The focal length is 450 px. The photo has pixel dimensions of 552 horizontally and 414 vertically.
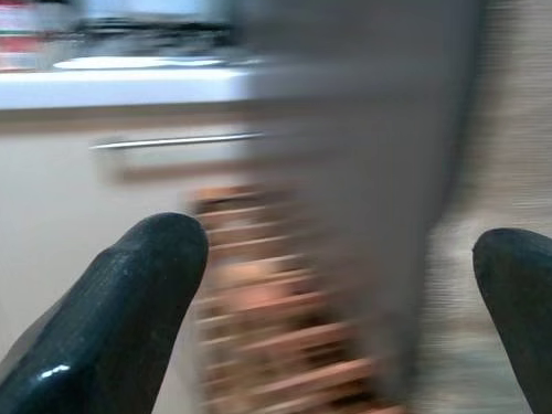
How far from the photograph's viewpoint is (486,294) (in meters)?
0.099

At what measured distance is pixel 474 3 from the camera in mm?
184

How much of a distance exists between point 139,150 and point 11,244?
0.702 ft

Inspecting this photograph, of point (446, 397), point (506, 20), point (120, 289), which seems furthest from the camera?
point (446, 397)

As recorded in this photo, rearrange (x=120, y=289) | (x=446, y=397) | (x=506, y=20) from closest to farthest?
(x=120, y=289)
(x=506, y=20)
(x=446, y=397)

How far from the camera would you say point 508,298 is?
88 mm

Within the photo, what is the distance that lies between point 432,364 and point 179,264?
0.208 metres

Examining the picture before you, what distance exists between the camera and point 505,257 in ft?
0.289

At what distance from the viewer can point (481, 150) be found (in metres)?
0.212

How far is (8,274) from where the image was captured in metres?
0.659

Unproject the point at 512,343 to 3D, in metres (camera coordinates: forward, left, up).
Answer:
(0.087, -0.047, -0.027)

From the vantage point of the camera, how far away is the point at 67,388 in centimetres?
5.8

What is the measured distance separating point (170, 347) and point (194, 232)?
2.4 centimetres

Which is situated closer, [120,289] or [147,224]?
[120,289]

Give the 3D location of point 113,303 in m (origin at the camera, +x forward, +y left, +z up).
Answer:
(0.067, 0.023, -0.014)

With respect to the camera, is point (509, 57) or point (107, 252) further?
point (509, 57)

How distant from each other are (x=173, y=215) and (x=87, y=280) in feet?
0.096

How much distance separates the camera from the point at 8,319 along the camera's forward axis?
685 millimetres

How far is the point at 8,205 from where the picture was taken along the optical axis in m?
0.627

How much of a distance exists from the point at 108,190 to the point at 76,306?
639 millimetres

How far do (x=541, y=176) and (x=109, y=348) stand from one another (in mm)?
229

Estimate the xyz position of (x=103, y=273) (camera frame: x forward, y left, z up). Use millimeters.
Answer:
(72, 27, -10)

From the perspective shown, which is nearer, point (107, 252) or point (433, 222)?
point (107, 252)
